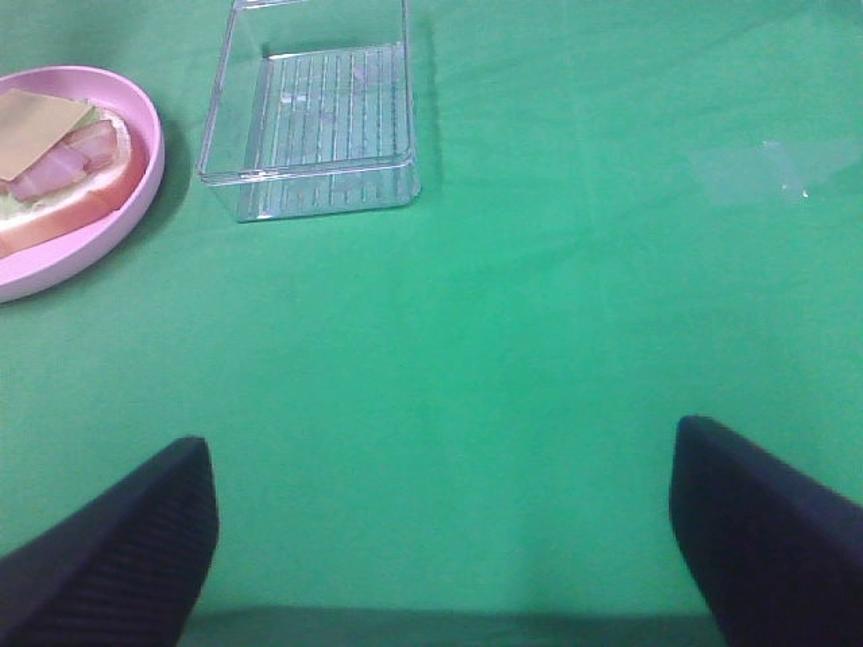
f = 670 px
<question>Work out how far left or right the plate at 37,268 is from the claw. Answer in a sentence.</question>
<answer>Relative to the jaws, the side-to-side position of the plate at 37,268 is 226 millimeters to the left.</answer>
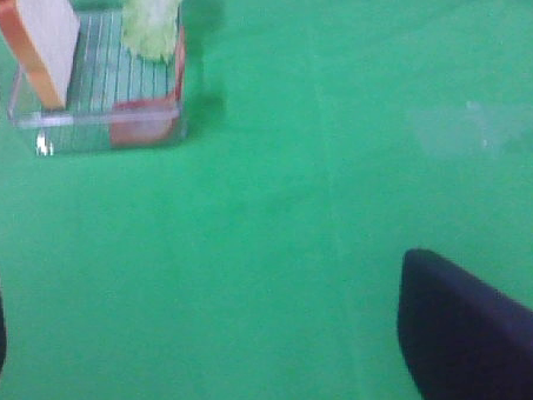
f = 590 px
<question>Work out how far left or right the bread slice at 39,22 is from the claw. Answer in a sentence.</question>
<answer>Relative to the jaws, the side-to-side position of the bread slice at 39,22 is 111 millimeters to the left.</answer>
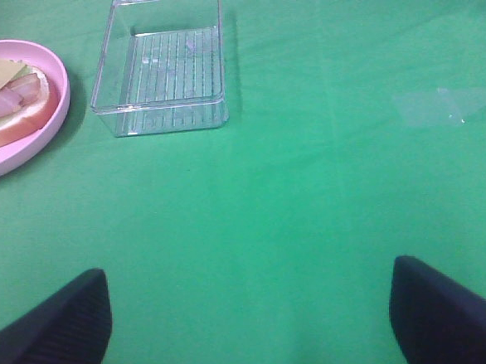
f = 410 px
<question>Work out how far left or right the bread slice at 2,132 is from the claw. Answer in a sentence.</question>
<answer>Relative to the jaws, the side-to-side position of the bread slice at 2,132 is 242 millimeters to the left.</answer>
